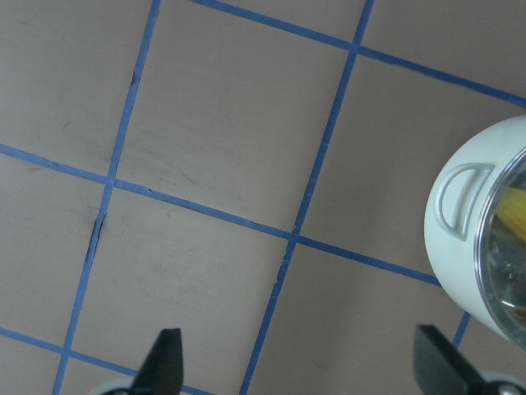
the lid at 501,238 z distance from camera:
17 inches
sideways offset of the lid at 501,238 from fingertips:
right: 10 inches
